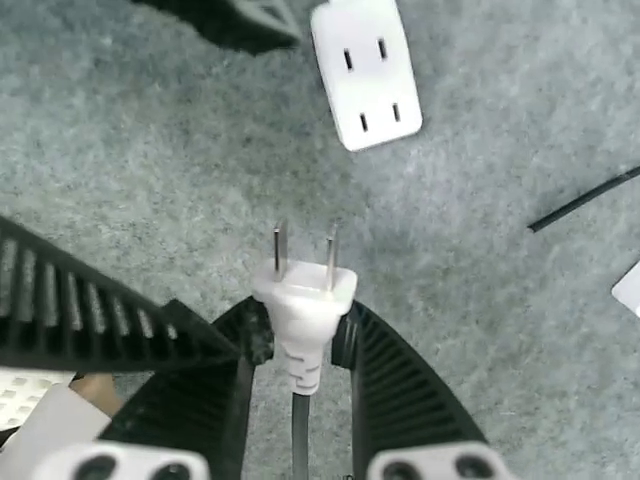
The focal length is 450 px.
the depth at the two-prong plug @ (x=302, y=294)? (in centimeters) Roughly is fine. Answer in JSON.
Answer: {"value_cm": 11}
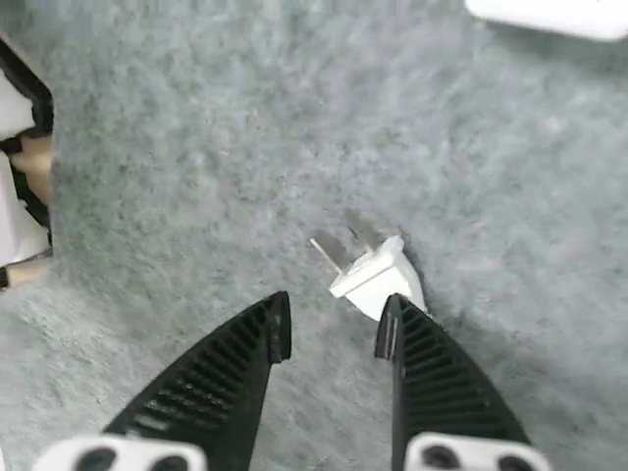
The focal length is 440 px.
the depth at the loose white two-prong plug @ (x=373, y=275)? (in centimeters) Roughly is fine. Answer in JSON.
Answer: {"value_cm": 13}
